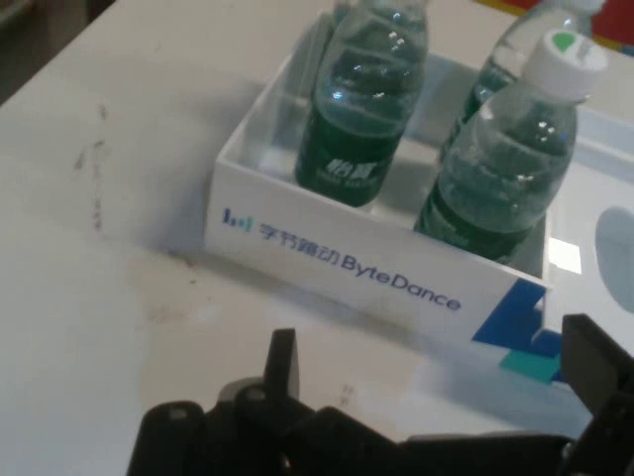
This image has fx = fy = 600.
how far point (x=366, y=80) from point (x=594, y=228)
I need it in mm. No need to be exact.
171

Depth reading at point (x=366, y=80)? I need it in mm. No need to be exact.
321

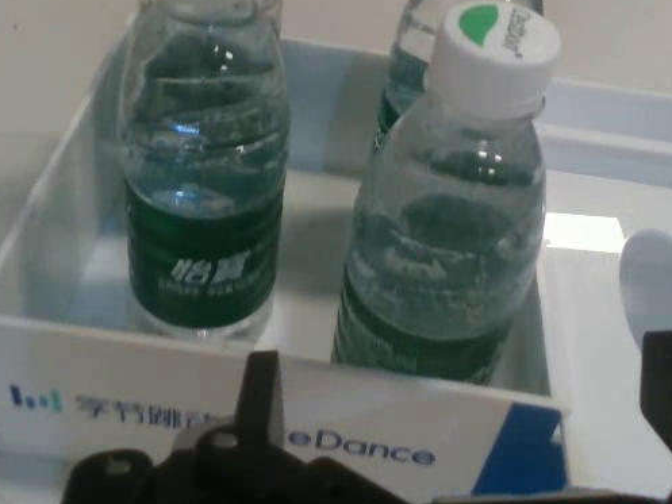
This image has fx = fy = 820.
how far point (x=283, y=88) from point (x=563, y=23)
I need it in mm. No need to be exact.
397

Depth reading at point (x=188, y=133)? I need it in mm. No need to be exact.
258

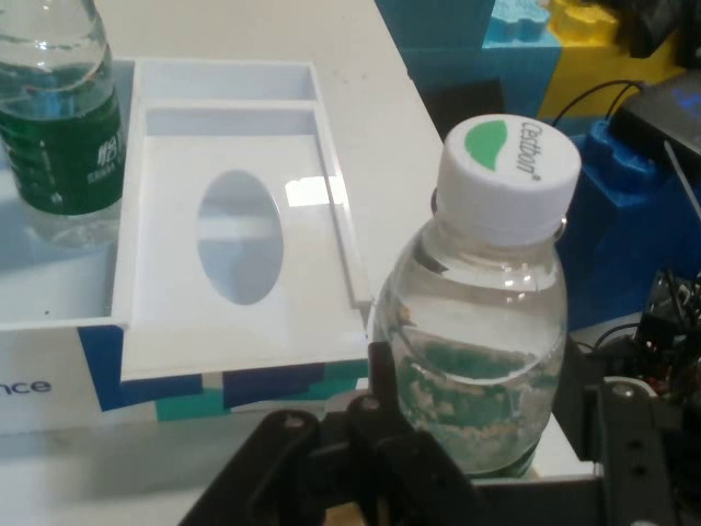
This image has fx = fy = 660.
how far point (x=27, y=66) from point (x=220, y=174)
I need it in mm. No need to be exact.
98

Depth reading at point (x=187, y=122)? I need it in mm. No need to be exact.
365

